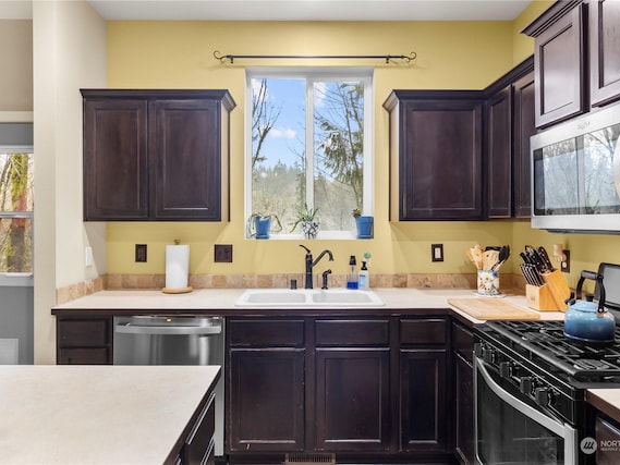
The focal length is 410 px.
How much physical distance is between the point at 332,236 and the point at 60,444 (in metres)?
2.40

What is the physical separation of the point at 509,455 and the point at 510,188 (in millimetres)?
1433

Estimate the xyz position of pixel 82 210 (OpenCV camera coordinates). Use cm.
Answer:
(-149, -14, 271)

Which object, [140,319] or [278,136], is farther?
[278,136]

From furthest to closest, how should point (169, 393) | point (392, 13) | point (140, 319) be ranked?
point (392, 13), point (140, 319), point (169, 393)

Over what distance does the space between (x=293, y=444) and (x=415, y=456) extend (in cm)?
74

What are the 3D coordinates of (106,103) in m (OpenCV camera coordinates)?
(-1.33, -0.84, 2.70)

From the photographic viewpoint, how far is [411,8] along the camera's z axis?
2.85 metres

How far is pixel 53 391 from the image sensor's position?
116 centimetres

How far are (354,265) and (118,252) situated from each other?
173 centimetres

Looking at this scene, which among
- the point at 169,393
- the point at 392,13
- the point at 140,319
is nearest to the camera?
the point at 169,393

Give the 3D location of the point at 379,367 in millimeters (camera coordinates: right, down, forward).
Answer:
(401, 776, 2364)

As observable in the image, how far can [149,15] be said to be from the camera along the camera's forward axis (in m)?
2.96

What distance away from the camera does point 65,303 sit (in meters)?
2.48

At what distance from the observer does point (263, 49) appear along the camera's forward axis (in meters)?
3.04

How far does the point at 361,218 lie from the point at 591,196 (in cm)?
159

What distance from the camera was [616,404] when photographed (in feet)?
3.59

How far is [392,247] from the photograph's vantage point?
10.0 ft

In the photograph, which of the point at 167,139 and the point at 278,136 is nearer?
the point at 167,139

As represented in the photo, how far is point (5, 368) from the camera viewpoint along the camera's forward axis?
134 centimetres

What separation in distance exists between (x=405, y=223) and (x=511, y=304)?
97 centimetres

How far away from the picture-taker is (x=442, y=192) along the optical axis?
107 inches

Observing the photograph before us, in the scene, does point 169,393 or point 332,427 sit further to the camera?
point 332,427
